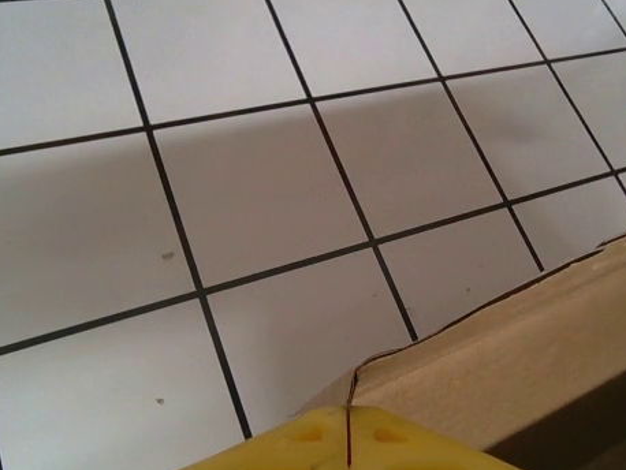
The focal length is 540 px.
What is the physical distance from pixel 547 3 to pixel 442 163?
0.205 m

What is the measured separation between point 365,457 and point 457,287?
24.8 cm

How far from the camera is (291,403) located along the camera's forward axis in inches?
10.31

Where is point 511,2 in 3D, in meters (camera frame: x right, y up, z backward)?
(0.160, 0.187, -0.426)

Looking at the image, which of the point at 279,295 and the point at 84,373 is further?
the point at 279,295

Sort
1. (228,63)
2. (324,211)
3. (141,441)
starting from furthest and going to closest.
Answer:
(228,63), (324,211), (141,441)

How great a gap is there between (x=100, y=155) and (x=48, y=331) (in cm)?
9.6

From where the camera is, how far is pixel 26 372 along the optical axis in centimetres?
24.1

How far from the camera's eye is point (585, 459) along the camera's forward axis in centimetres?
27.3

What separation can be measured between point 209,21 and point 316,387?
234 mm

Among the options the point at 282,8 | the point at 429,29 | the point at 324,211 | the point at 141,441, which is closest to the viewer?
the point at 141,441

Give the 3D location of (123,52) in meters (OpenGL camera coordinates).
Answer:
(-0.110, 0.107, -0.320)

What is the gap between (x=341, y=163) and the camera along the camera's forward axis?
32.4 centimetres

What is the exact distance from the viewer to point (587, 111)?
395mm

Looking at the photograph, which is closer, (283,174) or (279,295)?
(279,295)

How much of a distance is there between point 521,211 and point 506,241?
1.05 inches

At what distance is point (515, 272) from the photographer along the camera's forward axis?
0.322 meters

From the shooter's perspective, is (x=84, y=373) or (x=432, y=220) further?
(x=432, y=220)

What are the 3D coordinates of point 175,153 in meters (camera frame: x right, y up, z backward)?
(-0.075, 0.045, -0.301)

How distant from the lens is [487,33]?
402 millimetres

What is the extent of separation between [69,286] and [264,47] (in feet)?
0.616

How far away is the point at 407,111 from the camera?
35.3cm

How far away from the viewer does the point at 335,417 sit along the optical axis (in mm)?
85
